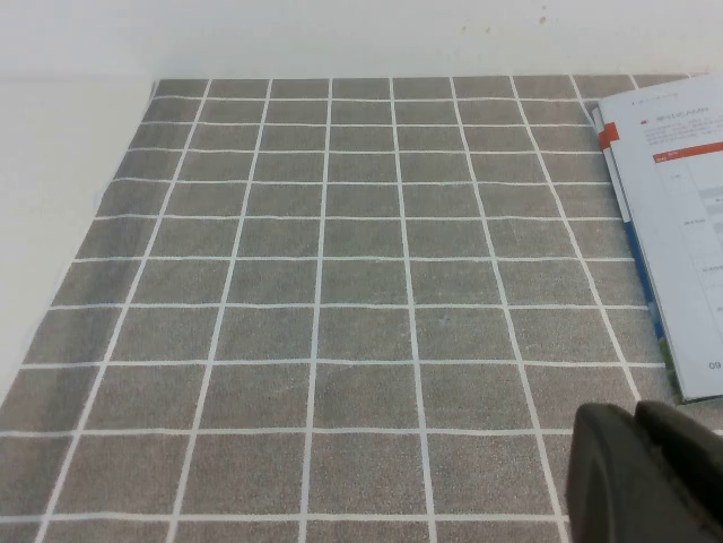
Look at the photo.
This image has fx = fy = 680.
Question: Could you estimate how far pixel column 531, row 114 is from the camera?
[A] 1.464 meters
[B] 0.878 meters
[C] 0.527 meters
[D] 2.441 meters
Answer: C

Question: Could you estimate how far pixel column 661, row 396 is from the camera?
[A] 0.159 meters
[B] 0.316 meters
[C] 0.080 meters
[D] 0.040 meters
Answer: B

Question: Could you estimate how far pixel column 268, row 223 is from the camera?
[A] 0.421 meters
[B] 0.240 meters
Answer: A

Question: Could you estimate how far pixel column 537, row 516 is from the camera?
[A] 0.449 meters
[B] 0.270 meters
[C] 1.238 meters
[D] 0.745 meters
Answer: B

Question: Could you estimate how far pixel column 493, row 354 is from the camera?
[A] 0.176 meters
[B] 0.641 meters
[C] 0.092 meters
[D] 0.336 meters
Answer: D

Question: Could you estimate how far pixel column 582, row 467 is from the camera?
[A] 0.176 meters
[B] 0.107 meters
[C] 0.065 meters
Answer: B

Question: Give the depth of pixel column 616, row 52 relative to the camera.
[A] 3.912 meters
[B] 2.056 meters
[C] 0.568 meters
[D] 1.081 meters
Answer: C

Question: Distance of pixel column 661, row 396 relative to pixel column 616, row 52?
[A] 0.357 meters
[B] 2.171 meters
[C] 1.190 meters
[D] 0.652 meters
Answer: A

